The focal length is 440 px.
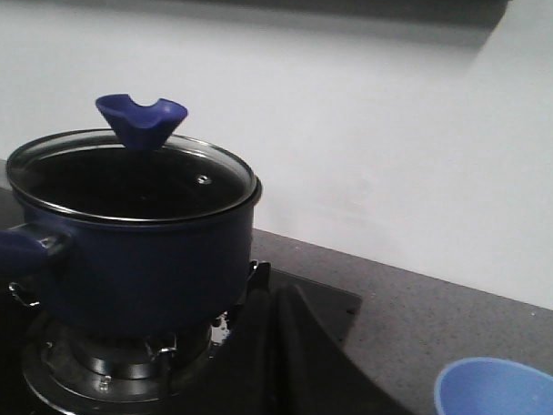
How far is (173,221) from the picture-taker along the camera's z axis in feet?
0.842

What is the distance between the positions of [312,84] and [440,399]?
0.379 metres

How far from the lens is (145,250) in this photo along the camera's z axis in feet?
0.847

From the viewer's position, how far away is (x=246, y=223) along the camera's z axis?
30.6 cm

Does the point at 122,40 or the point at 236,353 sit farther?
the point at 122,40

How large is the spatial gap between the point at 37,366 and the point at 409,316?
1.102ft

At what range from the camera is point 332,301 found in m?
0.458

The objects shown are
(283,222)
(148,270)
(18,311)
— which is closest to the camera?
(148,270)

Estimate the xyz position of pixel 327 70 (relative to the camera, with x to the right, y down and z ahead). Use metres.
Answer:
(0.059, -0.156, 0.506)

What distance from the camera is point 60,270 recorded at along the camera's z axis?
0.263 metres

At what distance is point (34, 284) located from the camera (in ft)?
0.947

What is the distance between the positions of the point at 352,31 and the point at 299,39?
61 mm

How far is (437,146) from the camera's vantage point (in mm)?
487

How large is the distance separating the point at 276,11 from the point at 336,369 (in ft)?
1.642

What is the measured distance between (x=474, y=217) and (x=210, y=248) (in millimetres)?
339

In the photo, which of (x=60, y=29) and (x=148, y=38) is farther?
(x=60, y=29)

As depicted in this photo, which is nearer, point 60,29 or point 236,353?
point 236,353

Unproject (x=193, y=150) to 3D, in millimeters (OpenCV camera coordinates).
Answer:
(-69, -47, 370)

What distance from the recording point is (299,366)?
7.7 cm

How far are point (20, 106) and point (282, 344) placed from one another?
758mm

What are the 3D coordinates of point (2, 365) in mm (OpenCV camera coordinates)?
(-203, 117, 334)

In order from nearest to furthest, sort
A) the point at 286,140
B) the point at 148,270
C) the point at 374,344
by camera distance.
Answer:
the point at 148,270 < the point at 374,344 < the point at 286,140

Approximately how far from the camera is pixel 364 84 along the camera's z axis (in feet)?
1.625
